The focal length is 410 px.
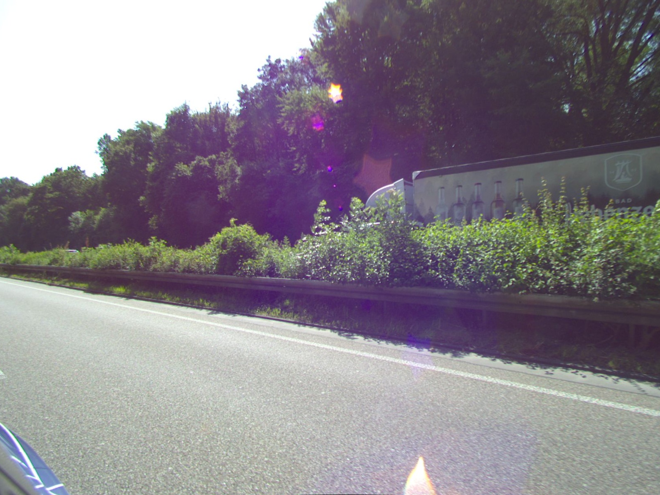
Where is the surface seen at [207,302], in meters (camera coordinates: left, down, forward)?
(3.24, 1.42, 11.06)

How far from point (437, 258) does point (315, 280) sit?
8.83 feet

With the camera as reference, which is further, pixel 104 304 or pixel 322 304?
pixel 104 304

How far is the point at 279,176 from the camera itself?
3326 cm

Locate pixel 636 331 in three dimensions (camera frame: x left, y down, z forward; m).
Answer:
(-4.34, 1.15, 5.64)

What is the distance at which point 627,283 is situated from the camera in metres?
5.00

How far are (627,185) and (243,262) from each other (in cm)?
1064

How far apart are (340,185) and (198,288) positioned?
1865cm

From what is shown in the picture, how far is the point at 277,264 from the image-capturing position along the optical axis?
34.4 ft

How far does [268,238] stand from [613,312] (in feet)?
29.7

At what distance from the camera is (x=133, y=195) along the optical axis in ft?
182

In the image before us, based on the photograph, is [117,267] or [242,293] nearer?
[242,293]

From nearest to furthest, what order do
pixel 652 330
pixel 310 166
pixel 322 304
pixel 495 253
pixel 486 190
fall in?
pixel 652 330
pixel 495 253
pixel 322 304
pixel 486 190
pixel 310 166

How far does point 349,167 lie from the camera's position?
1100 inches

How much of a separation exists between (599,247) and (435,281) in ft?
7.91

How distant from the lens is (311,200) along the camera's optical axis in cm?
3145

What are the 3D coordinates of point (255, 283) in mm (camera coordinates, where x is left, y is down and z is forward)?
(1824, 864, 10223)

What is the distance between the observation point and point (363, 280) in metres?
7.90

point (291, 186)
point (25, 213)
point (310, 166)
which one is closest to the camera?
point (310, 166)

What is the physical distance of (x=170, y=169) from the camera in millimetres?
48346

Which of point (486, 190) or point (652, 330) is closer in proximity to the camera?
point (652, 330)

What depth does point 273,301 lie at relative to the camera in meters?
10.3

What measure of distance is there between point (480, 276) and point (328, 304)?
373 cm
